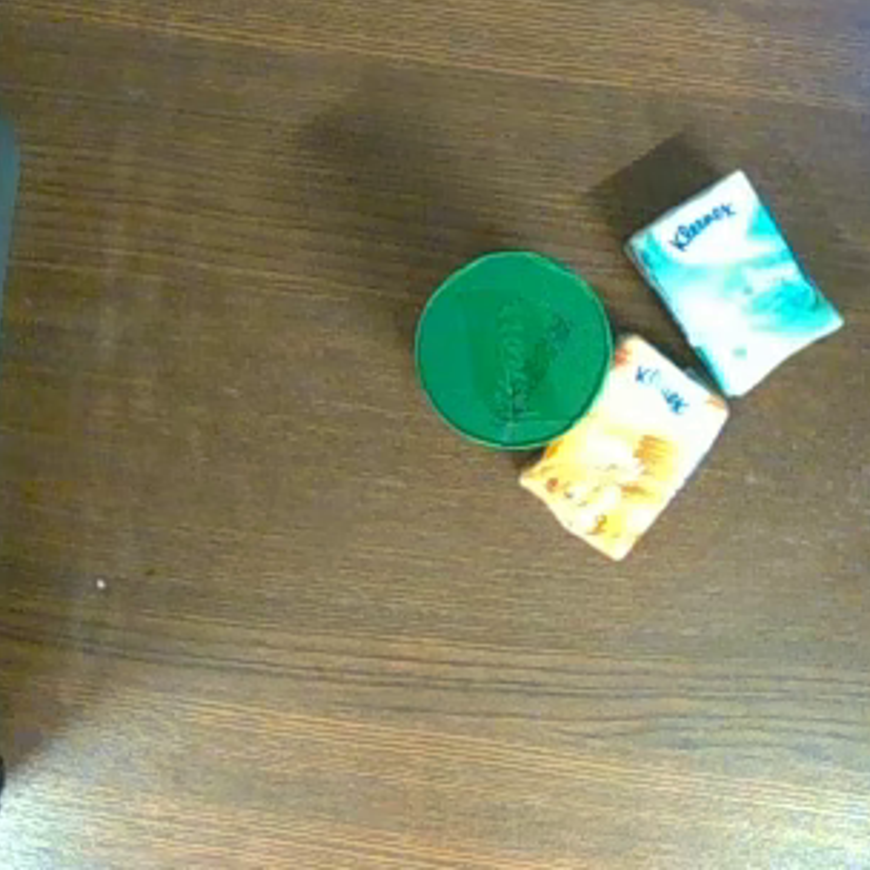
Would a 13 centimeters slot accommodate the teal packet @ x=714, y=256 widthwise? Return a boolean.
True
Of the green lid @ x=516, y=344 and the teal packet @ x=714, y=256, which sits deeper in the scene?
The teal packet.
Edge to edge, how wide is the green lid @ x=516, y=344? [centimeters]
6.5 centimeters.
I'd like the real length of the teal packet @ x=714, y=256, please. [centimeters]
7.1 centimeters.
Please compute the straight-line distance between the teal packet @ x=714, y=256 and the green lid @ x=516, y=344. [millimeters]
101 millimeters.
